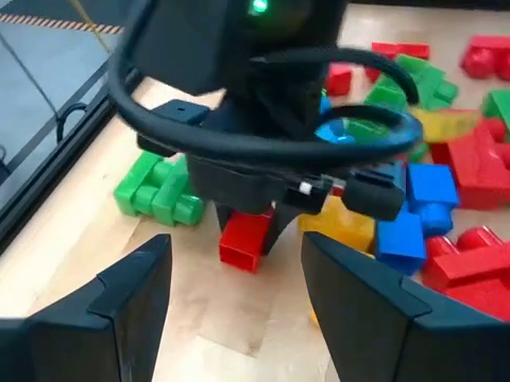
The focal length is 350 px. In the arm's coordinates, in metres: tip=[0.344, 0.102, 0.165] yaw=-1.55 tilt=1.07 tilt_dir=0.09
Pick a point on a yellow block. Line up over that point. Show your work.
Yellow block: at (340, 223)
Going straight down, the gripper lands: below the image
Gap right in the image ≈ 0.079 m
Gap up in the image ≈ 0.100 m
Image right, in the arm's axes = (cos(yaw), sin(yaw)) = (cos(-1.55), sin(-1.55)) = (0.021, -1.000)
Image up, in the arm's axes = (-sin(yaw), cos(yaw)) = (1.000, 0.021)
Move = gap right × image right + gap up × image up = 0.079 × (0.021, -1.000) + 0.100 × (1.000, 0.021) = (0.102, -0.077) m
Target = tip + move = (0.344, 0.102) + (0.102, -0.077) = (0.446, 0.025) m
Distance to move = √(0.102² + (-0.077)²) = 0.128 m
Lined up already (within 0.02 m)? 0.128 ≥ 0.02, so no
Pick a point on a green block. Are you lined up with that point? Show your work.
Green block: at (505, 106)
Going straight down, the gripper lands: below the image
Gap right in the image ≈ 0.260 m
Gap up in the image ≈ 0.217 m
Image right, in the arm's axes = (cos(yaw), sin(yaw)) = (cos(-1.55), sin(-1.55)) = (0.021, -1.000)
Image up, in the arm's axes = (-sin(yaw), cos(yaw)) = (1.000, 0.021)
Move = gap right × image right + gap up × image up = 0.260 × (0.021, -1.000) + 0.217 × (1.000, 0.021) = (0.222, -0.255) m
Target = tip + move = (0.344, 0.102) + (0.222, -0.255) = (0.566, -0.153) m
Distance to move = √(0.222² + (-0.255)²) = 0.338 m
Lined up (within 0.02 m)? 0.338 ≥ 0.02, so no
